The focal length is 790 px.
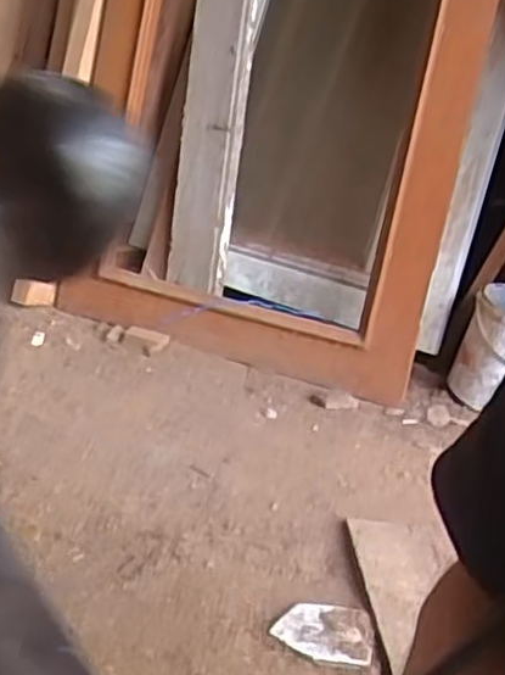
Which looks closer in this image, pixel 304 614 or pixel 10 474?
pixel 304 614

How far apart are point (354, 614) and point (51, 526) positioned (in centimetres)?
36.6

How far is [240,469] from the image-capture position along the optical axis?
46.05 inches

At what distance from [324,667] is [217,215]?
1011 millimetres

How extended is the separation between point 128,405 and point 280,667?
0.57m

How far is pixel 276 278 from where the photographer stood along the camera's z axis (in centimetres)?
167.3

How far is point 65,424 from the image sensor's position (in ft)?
3.97

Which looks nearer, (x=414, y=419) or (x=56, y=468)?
(x=56, y=468)

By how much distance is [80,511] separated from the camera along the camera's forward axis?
1.00 m

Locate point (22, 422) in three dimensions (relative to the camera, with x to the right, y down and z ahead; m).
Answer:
(-0.345, 0.126, 1.201)

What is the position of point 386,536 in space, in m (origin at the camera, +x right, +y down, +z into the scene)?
(0.168, 0.248, 1.033)

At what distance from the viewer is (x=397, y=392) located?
1.54 m

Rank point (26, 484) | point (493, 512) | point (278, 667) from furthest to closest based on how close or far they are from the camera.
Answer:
point (26, 484)
point (278, 667)
point (493, 512)

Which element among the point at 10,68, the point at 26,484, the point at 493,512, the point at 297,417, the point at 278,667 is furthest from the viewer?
the point at 10,68

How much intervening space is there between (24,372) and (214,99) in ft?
2.12

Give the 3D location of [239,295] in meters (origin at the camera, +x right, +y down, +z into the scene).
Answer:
(-0.029, -0.092, 1.720)

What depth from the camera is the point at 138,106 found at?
5.848 feet

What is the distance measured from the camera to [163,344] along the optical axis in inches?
59.26

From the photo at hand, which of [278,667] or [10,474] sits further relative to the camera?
[10,474]

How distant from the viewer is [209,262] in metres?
1.69

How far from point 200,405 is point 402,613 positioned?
519mm

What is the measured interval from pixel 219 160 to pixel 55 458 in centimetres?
75.8

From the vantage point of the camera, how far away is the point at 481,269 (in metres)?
1.50
